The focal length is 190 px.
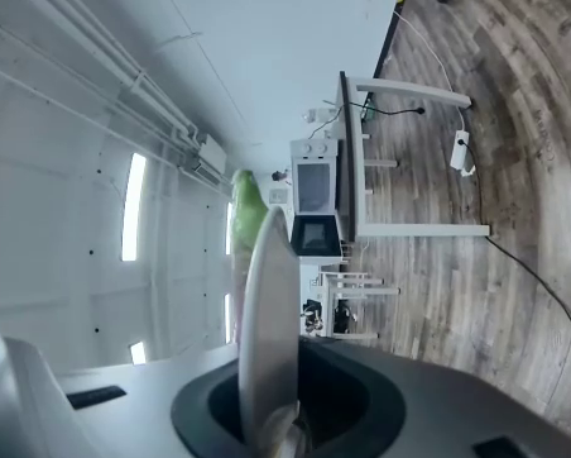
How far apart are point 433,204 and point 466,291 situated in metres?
0.665

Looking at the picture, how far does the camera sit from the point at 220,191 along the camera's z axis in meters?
4.330

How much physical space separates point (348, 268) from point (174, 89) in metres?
4.643

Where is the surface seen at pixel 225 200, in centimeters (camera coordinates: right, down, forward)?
(-154.1, -73.5, 479.6)

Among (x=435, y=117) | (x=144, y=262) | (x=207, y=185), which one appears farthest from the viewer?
(x=207, y=185)

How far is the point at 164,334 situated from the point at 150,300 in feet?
2.296

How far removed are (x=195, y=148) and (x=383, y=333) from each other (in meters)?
4.017

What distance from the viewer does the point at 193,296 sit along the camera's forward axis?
3807 millimetres

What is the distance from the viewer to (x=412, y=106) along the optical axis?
1.372m

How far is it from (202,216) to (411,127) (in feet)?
13.560

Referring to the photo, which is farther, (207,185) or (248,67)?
(207,185)

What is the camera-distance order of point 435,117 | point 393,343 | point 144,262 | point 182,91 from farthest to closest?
point 144,262 > point 182,91 > point 393,343 > point 435,117

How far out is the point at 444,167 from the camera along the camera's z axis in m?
1.047

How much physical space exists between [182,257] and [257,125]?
9.451 feet

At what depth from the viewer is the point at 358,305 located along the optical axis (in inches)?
130.56

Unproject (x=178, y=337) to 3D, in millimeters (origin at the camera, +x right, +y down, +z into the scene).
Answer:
(-2137, 2119, 3209)

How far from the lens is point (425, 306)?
4.031ft

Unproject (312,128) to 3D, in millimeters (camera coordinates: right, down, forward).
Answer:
(496, -1886, 3344)

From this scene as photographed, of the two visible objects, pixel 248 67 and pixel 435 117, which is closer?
pixel 435 117

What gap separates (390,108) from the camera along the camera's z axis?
183.7cm

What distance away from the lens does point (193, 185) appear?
3807mm

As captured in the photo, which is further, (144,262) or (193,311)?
(193,311)

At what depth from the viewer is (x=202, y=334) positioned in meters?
4.023
